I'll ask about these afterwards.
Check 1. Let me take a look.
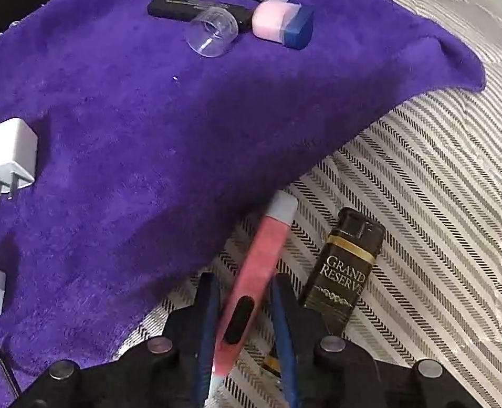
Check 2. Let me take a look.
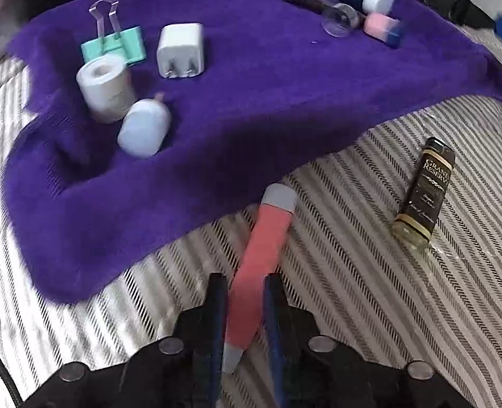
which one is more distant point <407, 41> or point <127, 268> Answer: Point <407, 41>.
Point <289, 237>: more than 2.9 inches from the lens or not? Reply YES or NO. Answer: YES.
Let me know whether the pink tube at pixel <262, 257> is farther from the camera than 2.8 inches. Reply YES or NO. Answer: YES.
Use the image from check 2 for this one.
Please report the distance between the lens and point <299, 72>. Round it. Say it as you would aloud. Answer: Eight inches.
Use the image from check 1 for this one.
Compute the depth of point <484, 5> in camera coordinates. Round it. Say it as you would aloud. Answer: Ten inches.
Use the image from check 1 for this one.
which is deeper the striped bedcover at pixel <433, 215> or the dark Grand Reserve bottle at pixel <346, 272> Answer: The striped bedcover.
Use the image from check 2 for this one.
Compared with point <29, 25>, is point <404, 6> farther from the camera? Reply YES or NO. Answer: YES.
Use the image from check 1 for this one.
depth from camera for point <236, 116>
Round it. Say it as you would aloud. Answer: Six inches.
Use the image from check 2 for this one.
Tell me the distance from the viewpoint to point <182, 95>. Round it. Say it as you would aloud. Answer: Seven inches.
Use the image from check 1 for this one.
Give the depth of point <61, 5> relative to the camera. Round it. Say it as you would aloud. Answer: Seven inches.
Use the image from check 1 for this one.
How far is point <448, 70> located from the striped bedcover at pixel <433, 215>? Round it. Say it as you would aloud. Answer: Four inches.
